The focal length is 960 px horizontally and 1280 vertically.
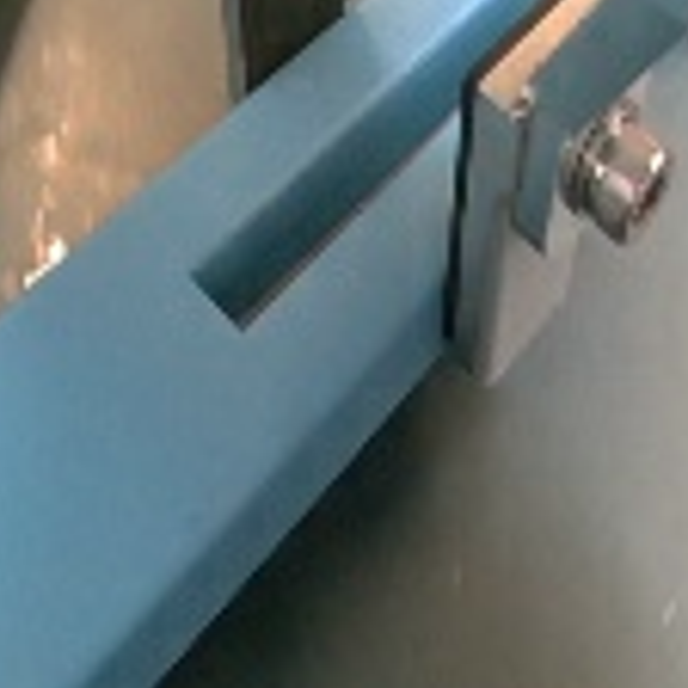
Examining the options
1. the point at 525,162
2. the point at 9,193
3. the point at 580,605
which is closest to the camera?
the point at 525,162

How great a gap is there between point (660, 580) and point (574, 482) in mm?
17

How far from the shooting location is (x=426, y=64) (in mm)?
163

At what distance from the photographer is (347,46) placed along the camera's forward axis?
0.526 ft

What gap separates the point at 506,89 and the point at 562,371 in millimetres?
58

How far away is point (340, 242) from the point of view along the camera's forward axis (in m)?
0.14

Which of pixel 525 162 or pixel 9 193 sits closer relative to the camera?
pixel 525 162

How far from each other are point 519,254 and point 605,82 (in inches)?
0.92

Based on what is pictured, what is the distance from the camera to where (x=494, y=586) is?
0.475ft

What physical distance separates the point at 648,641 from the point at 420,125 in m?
0.07

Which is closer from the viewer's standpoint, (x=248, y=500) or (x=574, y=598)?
(x=248, y=500)

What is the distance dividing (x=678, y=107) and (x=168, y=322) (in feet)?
0.38

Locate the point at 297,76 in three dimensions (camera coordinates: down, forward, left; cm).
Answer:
(-3.2, 15.6, 0.7)

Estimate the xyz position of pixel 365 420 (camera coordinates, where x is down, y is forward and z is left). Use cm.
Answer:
(0.8, 13.7, -0.3)

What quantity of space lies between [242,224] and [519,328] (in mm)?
42

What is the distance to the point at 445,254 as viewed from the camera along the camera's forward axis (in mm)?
140

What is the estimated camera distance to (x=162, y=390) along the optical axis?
12.7cm

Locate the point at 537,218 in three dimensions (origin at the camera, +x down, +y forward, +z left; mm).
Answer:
(-12, 123, -25)

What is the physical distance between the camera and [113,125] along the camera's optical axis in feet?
0.61

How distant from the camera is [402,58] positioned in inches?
6.31

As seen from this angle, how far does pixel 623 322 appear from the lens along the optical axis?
0.17m

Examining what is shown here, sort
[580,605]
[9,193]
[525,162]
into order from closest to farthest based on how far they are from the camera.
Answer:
[525,162]
[580,605]
[9,193]

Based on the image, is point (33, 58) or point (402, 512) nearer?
point (402, 512)
